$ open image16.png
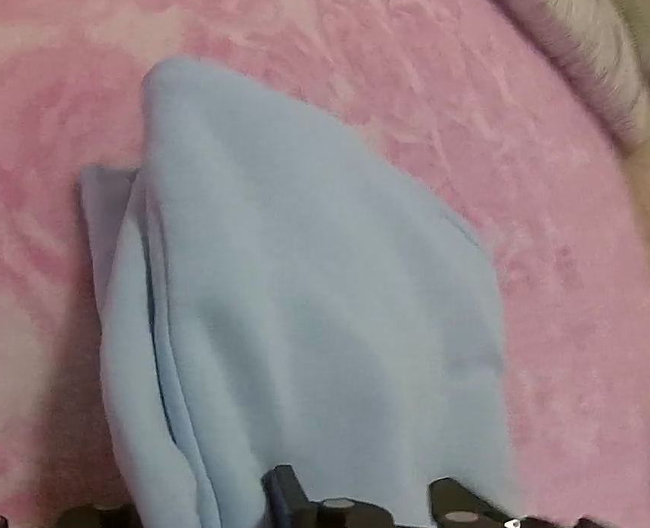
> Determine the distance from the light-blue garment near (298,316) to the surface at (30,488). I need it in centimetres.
9.5 cm
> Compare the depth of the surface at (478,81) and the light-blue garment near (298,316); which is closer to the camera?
The light-blue garment near (298,316)
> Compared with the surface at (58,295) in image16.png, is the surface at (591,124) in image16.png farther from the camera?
Yes
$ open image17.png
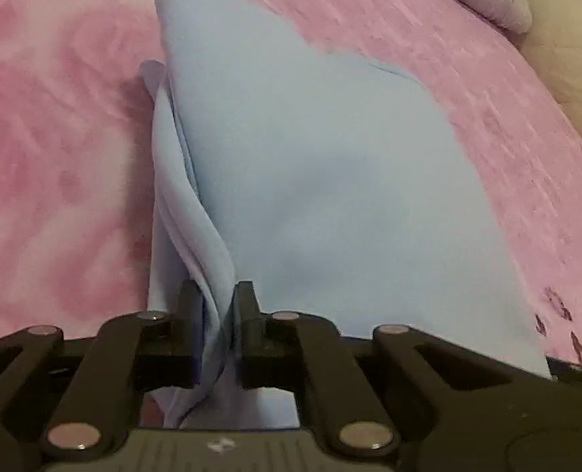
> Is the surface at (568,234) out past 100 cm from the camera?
No
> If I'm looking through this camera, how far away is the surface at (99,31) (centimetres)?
24.2 cm
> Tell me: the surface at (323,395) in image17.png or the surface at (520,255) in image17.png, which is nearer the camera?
The surface at (323,395) in image17.png
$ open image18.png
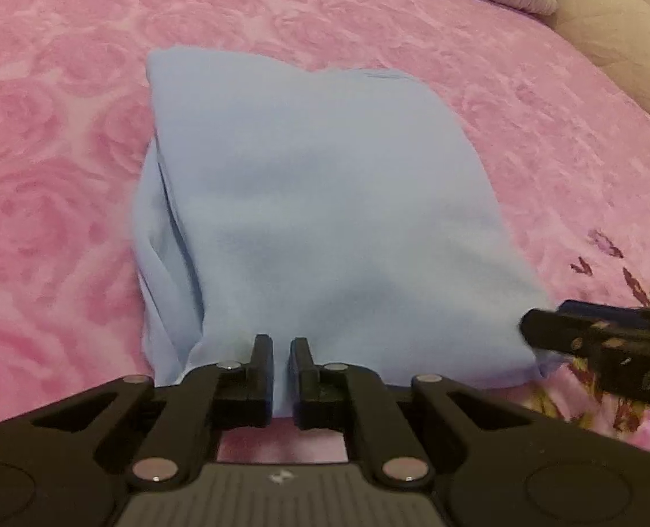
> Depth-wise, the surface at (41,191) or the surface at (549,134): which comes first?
The surface at (41,191)
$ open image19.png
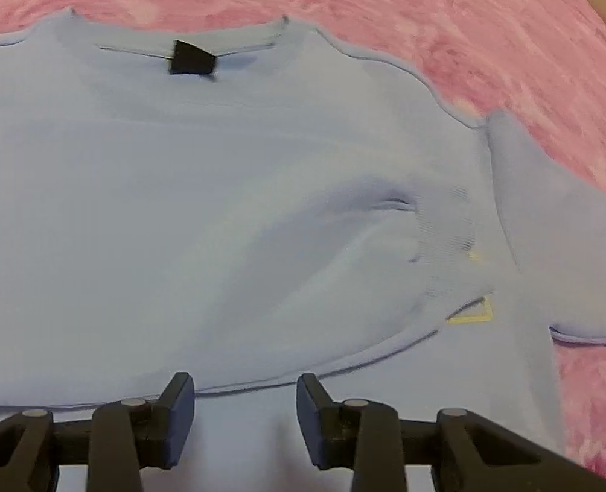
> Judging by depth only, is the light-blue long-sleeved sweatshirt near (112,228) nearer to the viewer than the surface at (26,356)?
No
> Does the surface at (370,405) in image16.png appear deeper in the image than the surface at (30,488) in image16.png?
Yes
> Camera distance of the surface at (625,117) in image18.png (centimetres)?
69.9 cm
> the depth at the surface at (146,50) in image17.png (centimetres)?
25.7 cm
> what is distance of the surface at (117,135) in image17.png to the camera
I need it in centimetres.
20.9 cm
